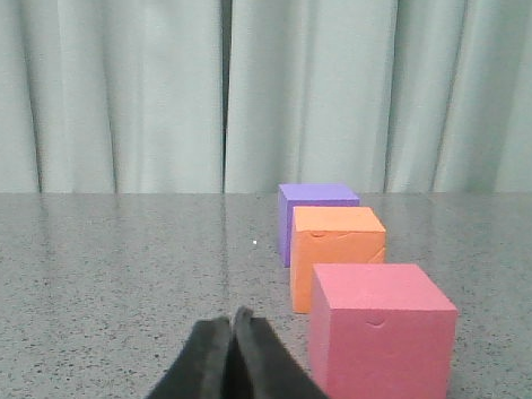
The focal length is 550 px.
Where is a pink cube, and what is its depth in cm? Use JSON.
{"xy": [381, 319], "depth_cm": 26.1}
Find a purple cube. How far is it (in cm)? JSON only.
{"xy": [293, 194], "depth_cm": 47.8}
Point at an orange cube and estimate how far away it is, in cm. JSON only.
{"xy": [328, 234], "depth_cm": 37.2}
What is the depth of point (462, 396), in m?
0.296
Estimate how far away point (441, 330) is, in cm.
26.1
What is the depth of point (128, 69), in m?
0.697
